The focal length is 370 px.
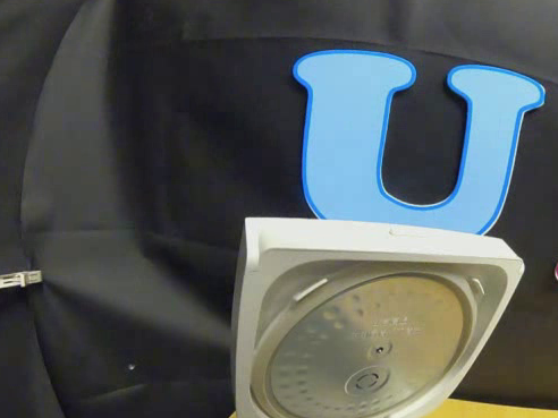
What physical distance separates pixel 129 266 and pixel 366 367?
20.71 inches

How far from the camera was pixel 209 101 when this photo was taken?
1.806 ft

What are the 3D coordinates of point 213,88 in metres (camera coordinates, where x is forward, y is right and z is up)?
(0.543, -0.108, 0.217)

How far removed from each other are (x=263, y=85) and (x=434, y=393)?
51.1 centimetres

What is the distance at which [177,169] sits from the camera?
1.966ft

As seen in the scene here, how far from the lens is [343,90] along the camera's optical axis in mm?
470

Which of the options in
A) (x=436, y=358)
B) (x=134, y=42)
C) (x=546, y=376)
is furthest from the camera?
(x=134, y=42)

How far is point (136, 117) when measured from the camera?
0.605 meters

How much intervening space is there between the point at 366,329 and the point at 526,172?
0.342 m

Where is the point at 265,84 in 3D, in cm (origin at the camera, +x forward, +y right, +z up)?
(51.1, -2.6, 21.0)

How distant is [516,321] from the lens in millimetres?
443

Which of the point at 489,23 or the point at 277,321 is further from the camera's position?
the point at 489,23

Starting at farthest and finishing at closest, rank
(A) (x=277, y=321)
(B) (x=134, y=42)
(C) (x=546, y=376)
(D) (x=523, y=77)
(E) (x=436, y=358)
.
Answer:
(B) (x=134, y=42)
(C) (x=546, y=376)
(D) (x=523, y=77)
(E) (x=436, y=358)
(A) (x=277, y=321)

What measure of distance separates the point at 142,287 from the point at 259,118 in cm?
41.3

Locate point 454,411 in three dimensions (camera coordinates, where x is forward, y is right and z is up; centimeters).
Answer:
(51.6, 31.7, -42.3)

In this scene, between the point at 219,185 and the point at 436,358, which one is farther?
the point at 219,185

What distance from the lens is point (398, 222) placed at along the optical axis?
0.476m

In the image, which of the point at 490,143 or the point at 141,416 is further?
the point at 141,416

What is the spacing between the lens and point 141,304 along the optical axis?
65.6 cm

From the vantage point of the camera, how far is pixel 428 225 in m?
0.461

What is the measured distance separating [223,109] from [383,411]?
0.513 meters

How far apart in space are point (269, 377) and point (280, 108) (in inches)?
15.98

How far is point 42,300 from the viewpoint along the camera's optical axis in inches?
21.90
